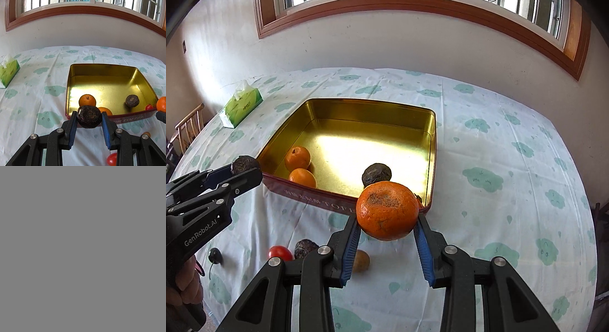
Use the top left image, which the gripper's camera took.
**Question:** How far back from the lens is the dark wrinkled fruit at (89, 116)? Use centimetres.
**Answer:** 10.3 cm.

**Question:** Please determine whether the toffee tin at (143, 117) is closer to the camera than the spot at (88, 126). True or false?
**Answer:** False.

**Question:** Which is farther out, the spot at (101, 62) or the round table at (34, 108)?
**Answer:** The spot at (101, 62), by depth.

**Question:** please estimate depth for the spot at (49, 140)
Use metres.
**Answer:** Maybe 0.059 m.

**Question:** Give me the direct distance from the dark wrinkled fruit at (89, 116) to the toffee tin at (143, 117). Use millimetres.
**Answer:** Roughly 164 mm in a straight line.

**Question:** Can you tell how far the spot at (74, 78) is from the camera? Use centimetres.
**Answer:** Maybe 29.7 cm.

